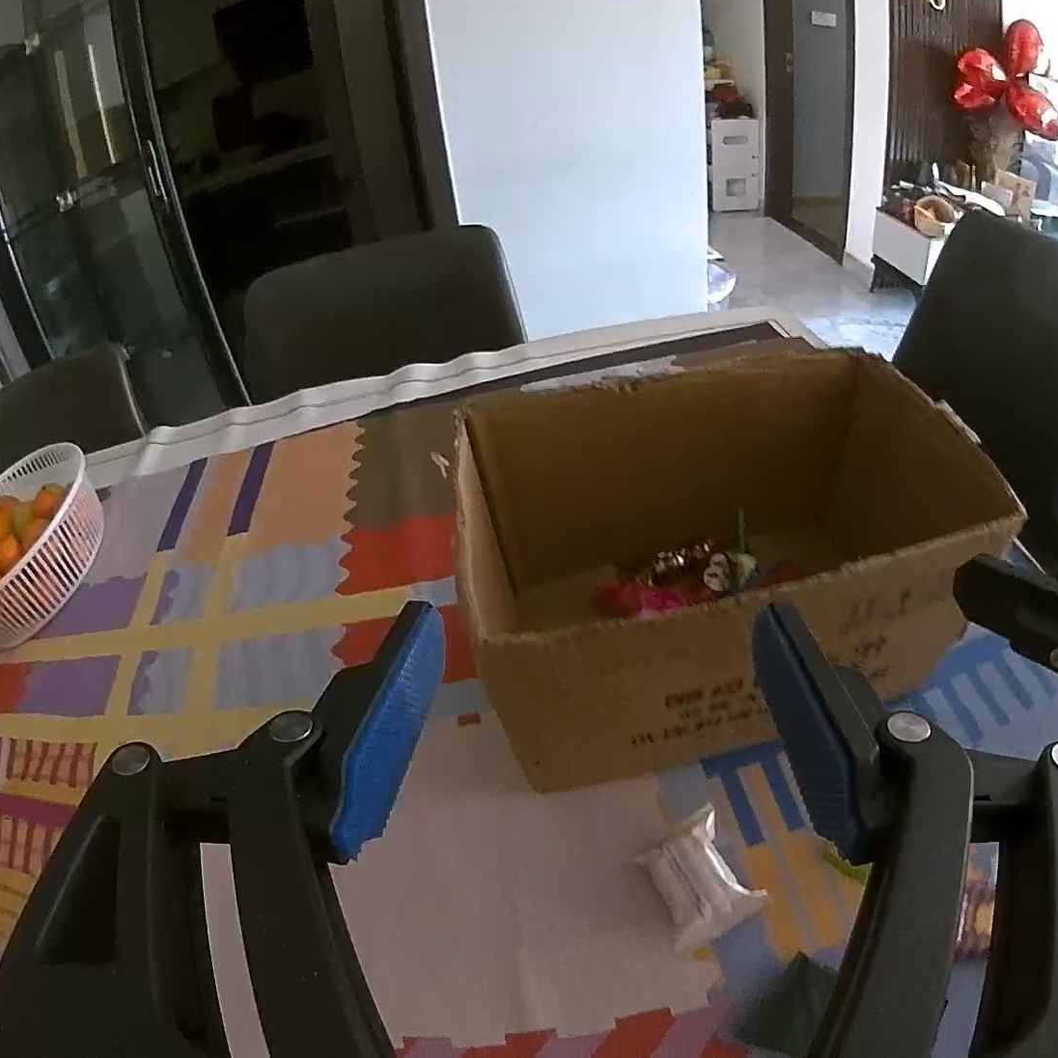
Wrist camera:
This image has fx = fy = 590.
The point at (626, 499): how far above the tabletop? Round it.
3 inches
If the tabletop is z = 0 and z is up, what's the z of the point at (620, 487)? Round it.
3 inches
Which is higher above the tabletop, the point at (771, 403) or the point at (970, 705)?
the point at (771, 403)
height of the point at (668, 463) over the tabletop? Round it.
4 inches
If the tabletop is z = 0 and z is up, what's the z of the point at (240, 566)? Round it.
0 inches
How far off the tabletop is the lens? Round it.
12 inches
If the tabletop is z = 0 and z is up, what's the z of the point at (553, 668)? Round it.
5 inches
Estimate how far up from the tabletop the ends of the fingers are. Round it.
8 inches
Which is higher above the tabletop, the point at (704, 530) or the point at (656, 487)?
the point at (656, 487)
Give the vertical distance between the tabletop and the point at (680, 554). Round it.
1 inch
